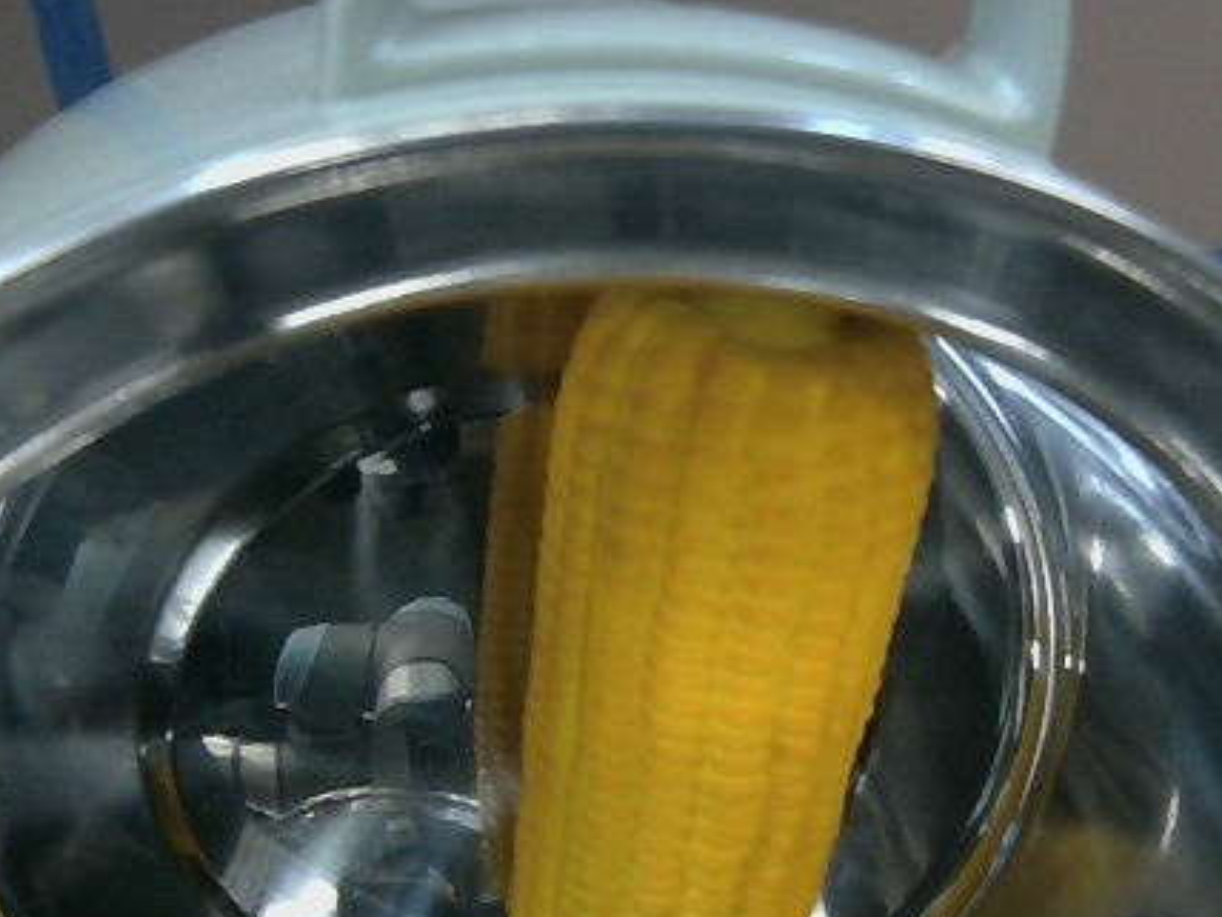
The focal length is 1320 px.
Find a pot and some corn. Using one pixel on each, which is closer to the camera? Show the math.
Pot: at (44, 455), depth: about 11.6 cm
Corn: at (743, 447), depth: about 16.4 cm
Compare the depths: 11.6 < 16.4
Closer: pot
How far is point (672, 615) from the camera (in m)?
0.18
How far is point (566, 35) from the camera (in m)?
0.12
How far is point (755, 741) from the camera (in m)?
0.18
